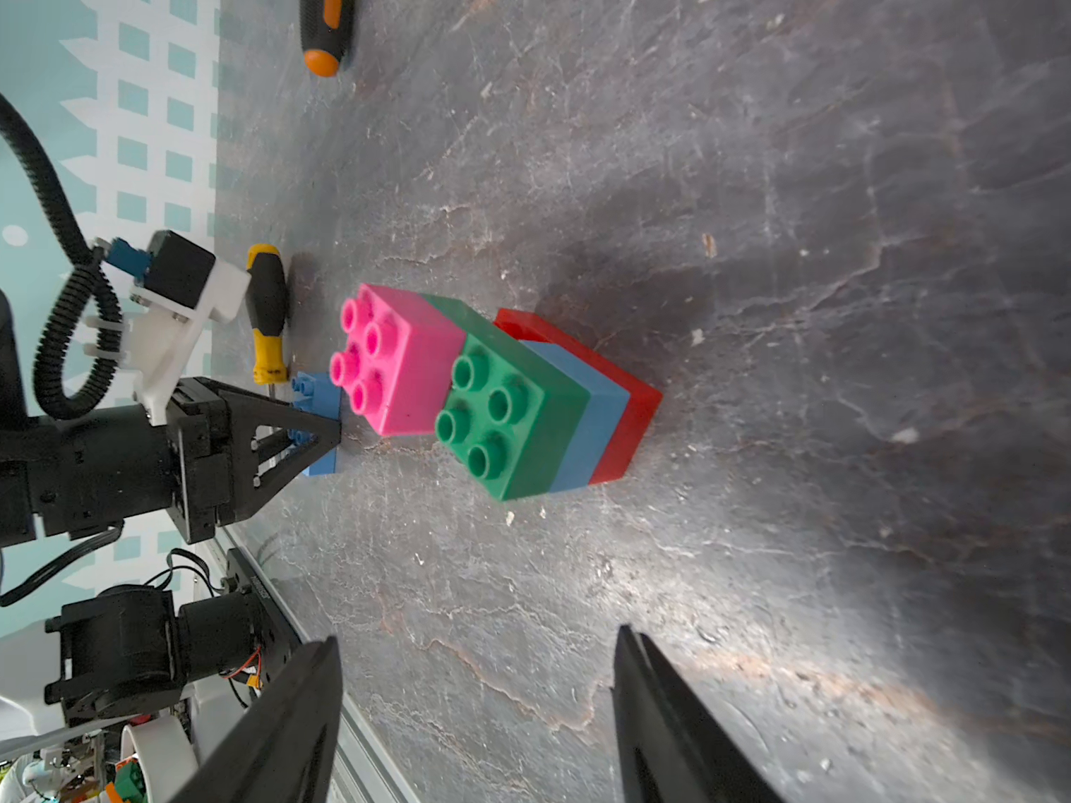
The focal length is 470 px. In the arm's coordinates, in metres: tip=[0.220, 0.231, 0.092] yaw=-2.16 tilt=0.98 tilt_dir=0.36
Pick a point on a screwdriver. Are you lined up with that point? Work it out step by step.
Screwdriver: at (325, 30)
Going straight down, the gripper lands at: (674, 593)
Offset right in the picture ≈ -0.204 m
Offset up in the picture ≈ 0.277 m
Picture right, in the arm's axes = (cos(yaw), sin(yaw)) = (cos(-2.16), sin(-2.16)) = (-0.556, -0.831)
Picture up, in the arm's axes = (-sin(yaw), cos(yaw)) = (0.831, -0.556)
Move = offset right × picture right + offset up × picture up = -0.204 × (-0.556, -0.831) + 0.277 × (0.831, -0.556) = (0.344, 0.016) m
Goal = tip + move = (0.220, 0.231) + (0.344, 0.016) = (0.564, 0.247) m
Distance to move = √(0.344² + 0.016²) = 0.344 m
Lined up (within 0.02 m)? 0.344 ≥ 0.02, so no
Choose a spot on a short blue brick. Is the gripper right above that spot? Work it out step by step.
Short blue brick: at (608, 401)
Going straight down, the gripper lands at: (674, 593)
Offset right in the picture ≈ -0.003 m
Offset up in the picture ≈ 0.055 m
Picture right, in the arm's axes = (cos(yaw), sin(yaw)) = (cos(-2.16), sin(-2.16)) = (-0.556, -0.831)
Picture up, in the arm's axes = (-sin(yaw), cos(yaw)) = (0.831, -0.556)
Move = offset right × picture right + offset up × picture up = -0.003 × (-0.556, -0.831) + 0.055 × (0.831, -0.556) = (0.047, -0.028) m
Goal = tip + move = (0.220, 0.231) + (0.047, -0.028) = (0.267, 0.203) m
Distance to move = √(0.047² + (-0.028)²) = 0.055 m
Lined up (within 0.02 m)? 0.055 ≥ 0.02, so no
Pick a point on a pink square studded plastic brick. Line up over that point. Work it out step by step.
Pink square studded plastic brick: at (391, 368)
Going straight down, the gripper lands at: (674, 593)
Offset right in the picture ≈ -0.039 m
Offset up in the picture ≈ 0.063 m
Picture right, in the arm's axes = (cos(yaw), sin(yaw)) = (cos(-2.16), sin(-2.16)) = (-0.556, -0.831)
Picture up, in the arm's axes = (-sin(yaw), cos(yaw)) = (0.831, -0.556)
Move = offset right × picture right + offset up × picture up = -0.039 × (-0.556, -0.831) + 0.063 × (0.831, -0.556) = (0.074, -0.003) m
Goal = tip + move = (0.220, 0.231) + (0.074, -0.003) = (0.294, 0.228) m
Distance to move = √(0.074² + (-0.003)²) = 0.074 m
Lined up before moving (within 0.02 m)? 0.074 ≥ 0.02, so no
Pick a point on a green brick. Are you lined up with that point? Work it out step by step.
Green brick: at (513, 410)
Going straight down, the gripper lands at: (674, 593)
Offset right in the picture ≈ -0.008 m
Offset up in the picture ≈ 0.051 m
Picture right, in the arm's axes = (cos(yaw), sin(yaw)) = (cos(-2.16), sin(-2.16)) = (-0.556, -0.831)
Picture up, in the arm's axes = (-sin(yaw), cos(yaw)) = (0.831, -0.556)
Move = offset right × picture right + offset up × picture up = -0.008 × (-0.556, -0.831) + 0.051 × (0.831, -0.556) = (0.047, -0.022) m
Goal = tip + move = (0.220, 0.231) + (0.047, -0.022) = (0.267, 0.209) m
Distance to move = √(0.047² + (-0.022)²) = 0.052 m
Lined up (within 0.02 m)? 0.052 ≥ 0.02, so no
